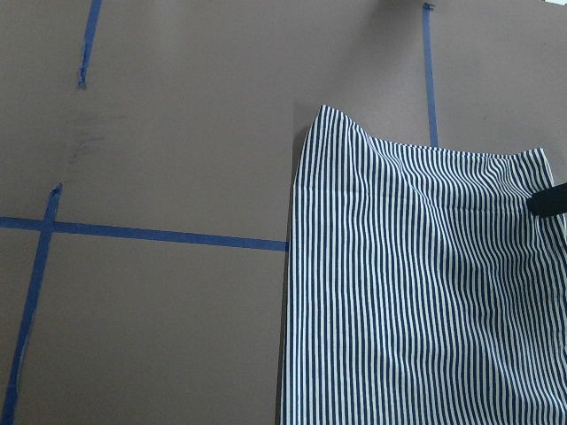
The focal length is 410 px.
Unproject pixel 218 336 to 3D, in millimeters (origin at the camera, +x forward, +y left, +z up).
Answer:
(380, 60, -112)

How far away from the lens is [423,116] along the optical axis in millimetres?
497

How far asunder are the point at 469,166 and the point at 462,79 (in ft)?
0.40

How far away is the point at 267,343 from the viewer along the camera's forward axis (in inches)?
15.26

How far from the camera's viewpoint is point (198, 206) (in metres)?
0.41

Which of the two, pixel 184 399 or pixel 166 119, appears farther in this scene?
pixel 166 119

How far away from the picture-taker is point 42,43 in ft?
1.39

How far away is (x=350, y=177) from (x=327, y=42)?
17.8cm

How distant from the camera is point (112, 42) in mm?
441

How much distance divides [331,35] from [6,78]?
0.36 m

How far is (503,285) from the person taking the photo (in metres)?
0.45

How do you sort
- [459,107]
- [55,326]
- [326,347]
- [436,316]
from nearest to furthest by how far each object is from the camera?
1. [55,326]
2. [326,347]
3. [436,316]
4. [459,107]

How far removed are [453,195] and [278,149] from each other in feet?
0.67

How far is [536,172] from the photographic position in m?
0.49

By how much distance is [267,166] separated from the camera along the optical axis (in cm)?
43.8

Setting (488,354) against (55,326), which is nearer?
(55,326)

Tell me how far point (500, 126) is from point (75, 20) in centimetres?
51.1

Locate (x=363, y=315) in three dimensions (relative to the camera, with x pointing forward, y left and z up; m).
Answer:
(0.411, -0.079, -0.100)

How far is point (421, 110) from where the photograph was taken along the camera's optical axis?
499 mm

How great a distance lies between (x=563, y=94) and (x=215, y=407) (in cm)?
58.3

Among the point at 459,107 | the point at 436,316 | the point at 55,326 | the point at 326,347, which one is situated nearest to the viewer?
the point at 55,326

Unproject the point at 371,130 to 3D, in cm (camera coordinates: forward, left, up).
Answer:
(47.8, -10.2, 9.8)
